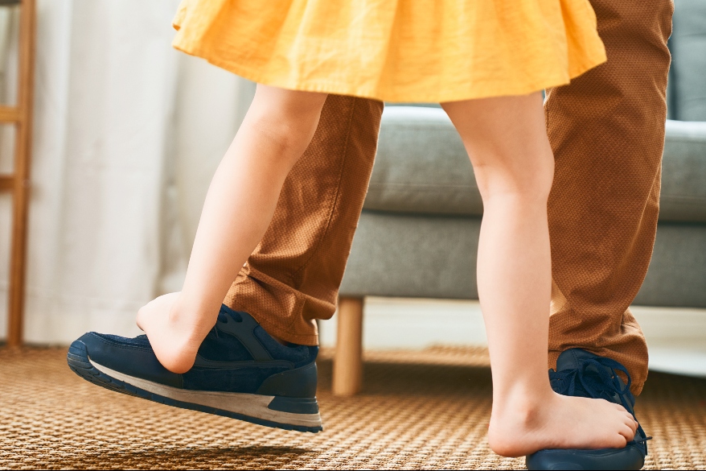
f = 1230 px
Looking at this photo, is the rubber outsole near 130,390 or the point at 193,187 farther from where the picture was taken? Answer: The point at 193,187.
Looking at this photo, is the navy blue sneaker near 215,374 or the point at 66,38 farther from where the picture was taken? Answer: The point at 66,38.
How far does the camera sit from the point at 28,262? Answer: 253.7 centimetres.
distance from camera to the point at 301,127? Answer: 128.2 centimetres.
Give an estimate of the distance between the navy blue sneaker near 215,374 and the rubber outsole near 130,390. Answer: 9.8 centimetres.
